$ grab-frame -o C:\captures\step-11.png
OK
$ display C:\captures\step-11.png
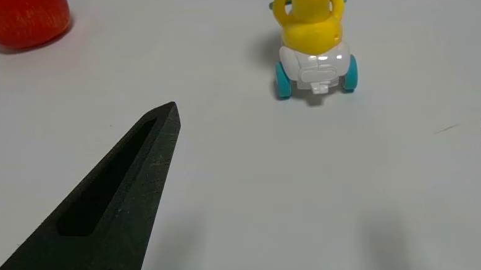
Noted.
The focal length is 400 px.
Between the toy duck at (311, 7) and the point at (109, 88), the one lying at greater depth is the point at (109, 88).
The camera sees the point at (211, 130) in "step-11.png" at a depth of 27.7 cm.
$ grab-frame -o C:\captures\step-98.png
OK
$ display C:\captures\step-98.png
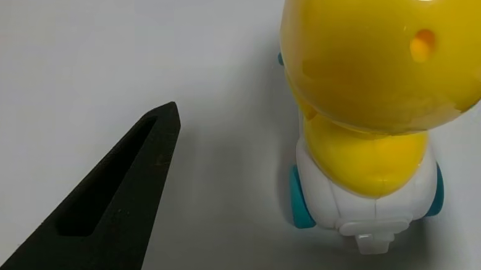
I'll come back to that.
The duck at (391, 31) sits 7.0 cm from the camera.
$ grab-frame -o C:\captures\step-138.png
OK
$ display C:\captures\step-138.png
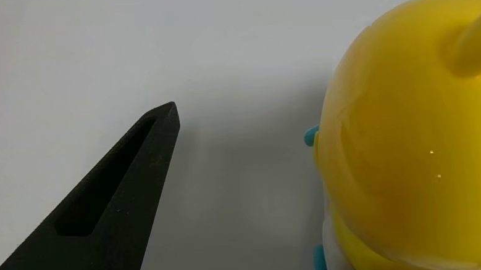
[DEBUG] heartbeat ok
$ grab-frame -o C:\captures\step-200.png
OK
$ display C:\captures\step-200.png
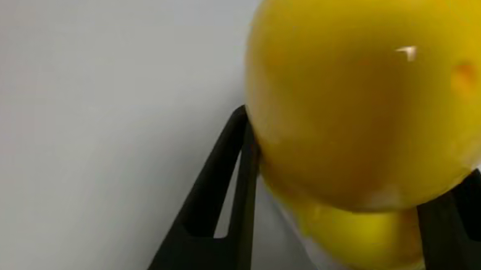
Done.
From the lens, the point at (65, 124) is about 20.5 cm away.
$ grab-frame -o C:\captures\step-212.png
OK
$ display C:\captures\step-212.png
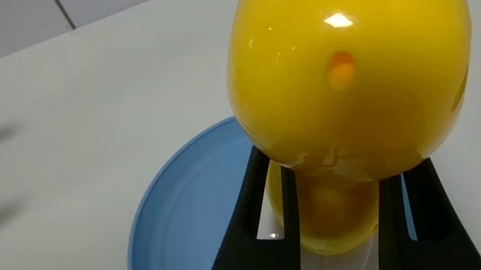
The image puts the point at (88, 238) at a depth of 31.4 cm.
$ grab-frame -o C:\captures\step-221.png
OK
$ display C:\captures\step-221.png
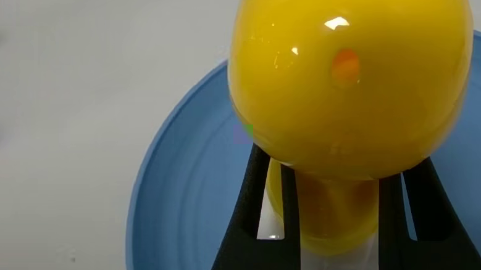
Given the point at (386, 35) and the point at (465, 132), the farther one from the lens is the point at (465, 132).
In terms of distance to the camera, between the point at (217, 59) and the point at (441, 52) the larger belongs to the point at (217, 59).
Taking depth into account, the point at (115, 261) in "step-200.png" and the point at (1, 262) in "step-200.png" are 4.8 cm apart.
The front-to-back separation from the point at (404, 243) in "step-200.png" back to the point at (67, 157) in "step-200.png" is 9.0 cm.
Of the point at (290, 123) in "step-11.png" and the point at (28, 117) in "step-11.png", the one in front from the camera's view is the point at (290, 123) in "step-11.png".
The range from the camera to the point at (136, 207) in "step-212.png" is 32.4 cm.
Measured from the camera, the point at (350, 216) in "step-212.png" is 10.7 cm away.
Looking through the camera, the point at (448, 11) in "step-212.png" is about 7.0 cm away.
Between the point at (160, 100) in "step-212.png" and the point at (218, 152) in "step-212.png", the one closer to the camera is the point at (218, 152) in "step-212.png".
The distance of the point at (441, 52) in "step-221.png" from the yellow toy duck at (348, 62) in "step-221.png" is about 1.7 cm.
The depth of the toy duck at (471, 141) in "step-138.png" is 5.8 cm.
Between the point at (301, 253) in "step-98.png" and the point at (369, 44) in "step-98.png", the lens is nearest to the point at (369, 44) in "step-98.png".
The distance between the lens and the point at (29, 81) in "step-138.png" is 21.3 cm.
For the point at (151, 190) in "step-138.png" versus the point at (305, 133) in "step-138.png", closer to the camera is the point at (151, 190) in "step-138.png".
